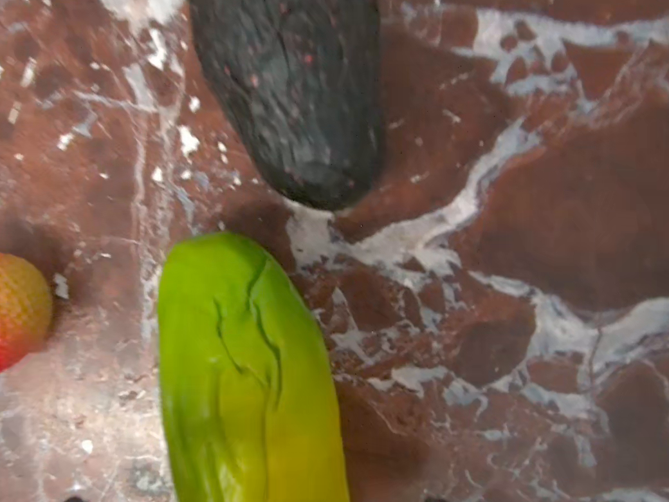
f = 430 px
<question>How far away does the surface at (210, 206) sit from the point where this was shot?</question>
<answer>14.5 cm</answer>
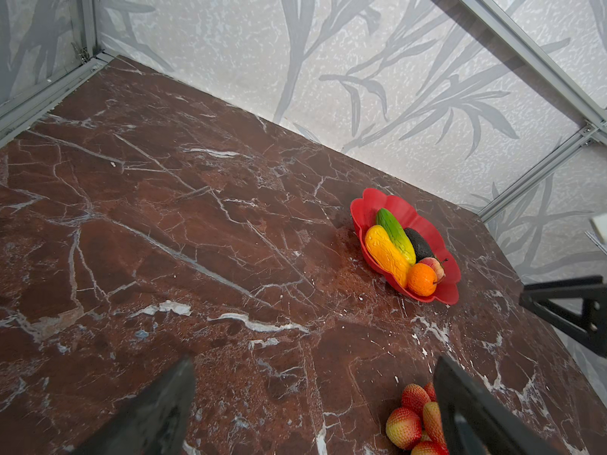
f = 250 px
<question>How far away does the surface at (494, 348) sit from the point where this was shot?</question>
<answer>48.3 cm</answer>
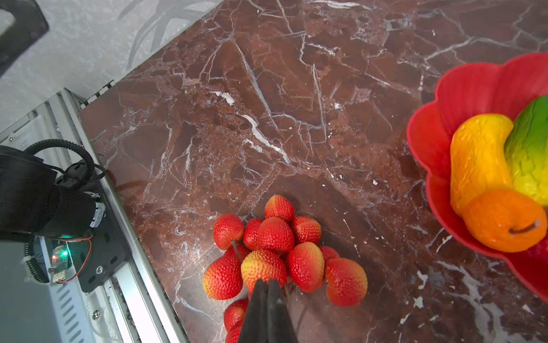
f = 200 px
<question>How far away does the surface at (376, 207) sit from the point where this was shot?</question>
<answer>25.9 cm</answer>
